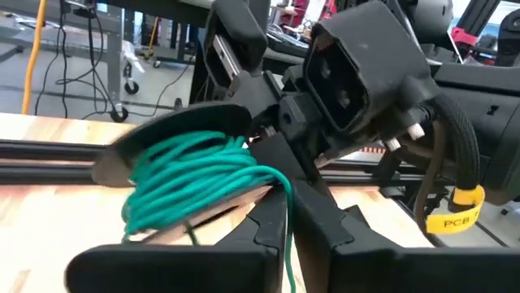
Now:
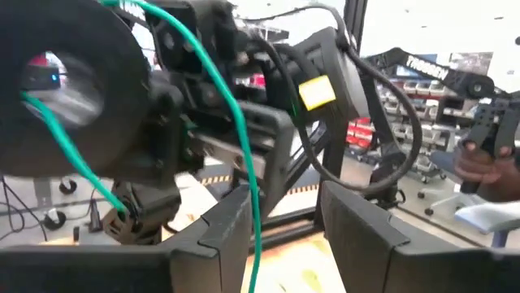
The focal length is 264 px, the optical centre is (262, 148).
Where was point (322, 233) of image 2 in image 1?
[376, 187]
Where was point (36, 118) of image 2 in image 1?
moved
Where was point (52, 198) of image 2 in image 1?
[120, 94]
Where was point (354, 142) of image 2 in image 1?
hidden
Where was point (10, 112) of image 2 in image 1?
moved
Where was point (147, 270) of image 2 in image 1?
on the gripper
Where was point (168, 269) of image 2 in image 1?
on the gripper
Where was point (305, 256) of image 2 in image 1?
[358, 202]
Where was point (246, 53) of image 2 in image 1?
moved
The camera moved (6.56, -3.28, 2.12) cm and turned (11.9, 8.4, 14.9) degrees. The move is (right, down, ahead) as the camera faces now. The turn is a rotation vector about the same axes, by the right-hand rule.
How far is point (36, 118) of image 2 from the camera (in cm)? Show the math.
In image 1: it moved, so can't triangulate
Depth ≈ 10.1 cm
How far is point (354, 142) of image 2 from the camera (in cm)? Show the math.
In image 1: hidden, so can't triangulate
Depth ≈ 381.1 cm
